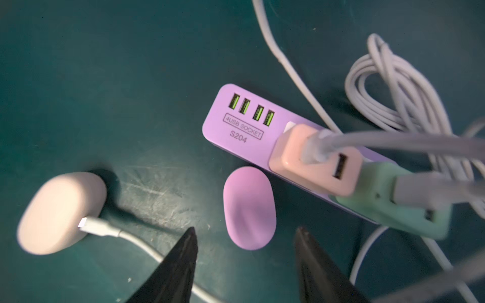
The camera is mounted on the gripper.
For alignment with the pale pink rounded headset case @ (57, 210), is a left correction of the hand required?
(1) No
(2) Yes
2
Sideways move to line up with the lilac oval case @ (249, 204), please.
right: 0.4 cm
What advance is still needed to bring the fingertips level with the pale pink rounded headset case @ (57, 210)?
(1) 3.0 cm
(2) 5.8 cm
1
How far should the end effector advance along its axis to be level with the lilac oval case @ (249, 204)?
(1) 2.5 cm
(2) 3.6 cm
2
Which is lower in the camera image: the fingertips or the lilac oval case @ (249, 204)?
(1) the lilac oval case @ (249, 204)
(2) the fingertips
2
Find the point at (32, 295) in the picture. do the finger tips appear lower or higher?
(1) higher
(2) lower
1
